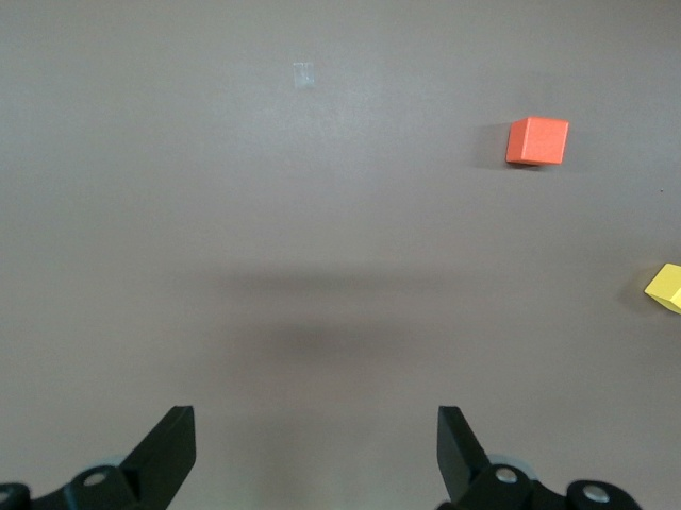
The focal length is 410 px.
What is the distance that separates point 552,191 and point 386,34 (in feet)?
0.941

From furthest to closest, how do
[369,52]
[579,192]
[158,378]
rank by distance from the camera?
[158,378], [579,192], [369,52]

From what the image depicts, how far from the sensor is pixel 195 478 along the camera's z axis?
599 mm

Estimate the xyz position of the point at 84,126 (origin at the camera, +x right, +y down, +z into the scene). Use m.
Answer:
(-0.319, -0.164, 0.503)

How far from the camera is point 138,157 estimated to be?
0.511 meters

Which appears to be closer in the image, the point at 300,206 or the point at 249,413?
the point at 300,206

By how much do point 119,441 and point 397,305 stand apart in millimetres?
441

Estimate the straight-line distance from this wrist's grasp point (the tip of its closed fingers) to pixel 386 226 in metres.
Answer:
0.390

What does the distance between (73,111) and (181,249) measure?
0.209m

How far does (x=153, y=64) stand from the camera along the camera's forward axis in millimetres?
491

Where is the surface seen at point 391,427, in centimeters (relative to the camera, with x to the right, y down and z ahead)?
(6.8, 24.1, 58.9)

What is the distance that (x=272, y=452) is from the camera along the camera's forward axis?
59.3cm

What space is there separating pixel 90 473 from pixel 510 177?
52.8 cm

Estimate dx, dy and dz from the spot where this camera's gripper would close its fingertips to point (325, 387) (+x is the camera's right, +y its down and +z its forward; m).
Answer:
(-0.016, 0.116, 0.411)

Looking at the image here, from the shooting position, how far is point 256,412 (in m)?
0.581

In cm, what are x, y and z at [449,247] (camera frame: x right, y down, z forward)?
(13.8, -1.7, 54.1)

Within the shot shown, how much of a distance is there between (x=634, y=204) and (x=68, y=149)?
72.6 cm

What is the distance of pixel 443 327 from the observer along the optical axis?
0.562 m

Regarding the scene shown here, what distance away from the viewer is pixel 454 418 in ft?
0.449

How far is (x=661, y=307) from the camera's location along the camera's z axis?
0.563 metres

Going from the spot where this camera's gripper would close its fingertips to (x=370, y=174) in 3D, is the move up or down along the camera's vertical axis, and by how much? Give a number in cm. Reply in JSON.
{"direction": "up", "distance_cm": 17.0}

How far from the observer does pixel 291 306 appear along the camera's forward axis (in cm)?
55.2

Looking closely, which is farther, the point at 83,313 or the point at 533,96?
the point at 83,313

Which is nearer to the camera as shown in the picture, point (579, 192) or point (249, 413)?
point (579, 192)

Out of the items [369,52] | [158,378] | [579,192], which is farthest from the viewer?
[158,378]

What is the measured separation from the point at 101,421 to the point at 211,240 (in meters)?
0.310

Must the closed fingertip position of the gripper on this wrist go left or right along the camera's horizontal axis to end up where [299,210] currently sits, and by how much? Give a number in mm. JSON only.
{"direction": "left", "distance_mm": 46}
